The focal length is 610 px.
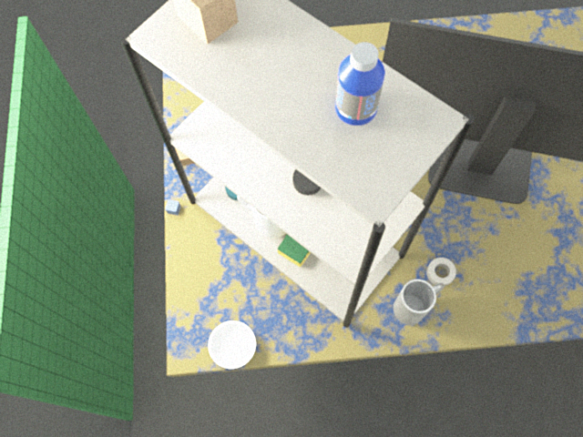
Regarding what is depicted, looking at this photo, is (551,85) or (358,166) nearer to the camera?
(358,166)

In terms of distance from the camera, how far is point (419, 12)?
2.625 meters

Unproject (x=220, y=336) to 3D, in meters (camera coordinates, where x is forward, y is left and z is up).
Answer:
(1.245, 0.143, -0.239)

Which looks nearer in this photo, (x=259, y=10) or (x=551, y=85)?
(x=259, y=10)

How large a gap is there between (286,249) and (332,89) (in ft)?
1.750

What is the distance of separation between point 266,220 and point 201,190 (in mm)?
211

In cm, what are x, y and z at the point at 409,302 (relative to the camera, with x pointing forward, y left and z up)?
(127.2, -24.5, -17.5)

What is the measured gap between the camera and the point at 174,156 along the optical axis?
1.147 meters

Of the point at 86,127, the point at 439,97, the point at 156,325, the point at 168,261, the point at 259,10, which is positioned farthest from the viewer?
the point at 156,325

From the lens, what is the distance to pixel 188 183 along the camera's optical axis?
1268mm

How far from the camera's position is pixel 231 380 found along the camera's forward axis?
6.809 feet

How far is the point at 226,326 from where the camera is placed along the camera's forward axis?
4.067 feet

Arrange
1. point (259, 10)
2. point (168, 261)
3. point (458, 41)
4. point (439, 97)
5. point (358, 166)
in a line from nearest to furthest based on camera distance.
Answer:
point (358, 166) → point (259, 10) → point (458, 41) → point (439, 97) → point (168, 261)

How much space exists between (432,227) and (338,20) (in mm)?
1546

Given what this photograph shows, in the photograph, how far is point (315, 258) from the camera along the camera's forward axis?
51.33 inches

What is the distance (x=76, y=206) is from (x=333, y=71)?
1.060 metres

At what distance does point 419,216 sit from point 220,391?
1.230 metres

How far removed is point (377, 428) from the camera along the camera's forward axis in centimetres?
201.2

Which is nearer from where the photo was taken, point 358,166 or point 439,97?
point 358,166

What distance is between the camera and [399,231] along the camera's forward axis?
1.027m

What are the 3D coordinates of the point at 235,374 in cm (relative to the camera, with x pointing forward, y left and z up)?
(208.2, 19.0, -53.0)

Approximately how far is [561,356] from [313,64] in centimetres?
169.1

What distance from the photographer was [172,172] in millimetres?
1394
